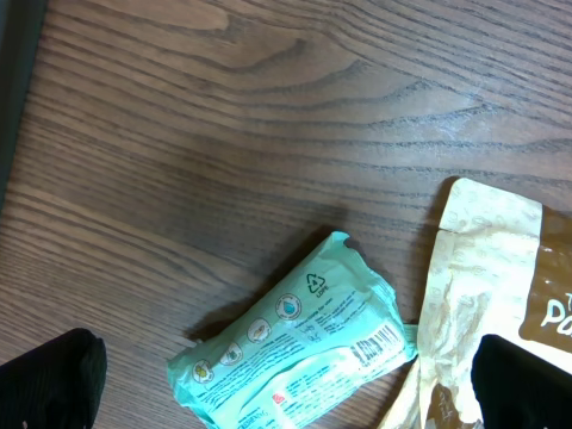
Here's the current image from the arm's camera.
I'm trying to tell which is farther from the camera, pixel (144, 323) or pixel (462, 45).
=> pixel (144, 323)
distance pixel (144, 323) and pixel (186, 155)
Roughly is fine.
=> 104 millimetres
How far away from the viewer does pixel (268, 36) sit? Roughly is fine.
=> 190 millimetres
Is distance camera to pixel (186, 155) smaller than 100 millimetres?
=> no
I want to know how far pixel (306, 380) is from the camera. Roughly is fine.
=> 201 millimetres
Pixel (327, 322): more than 90 millimetres from the lens or not?
=> yes
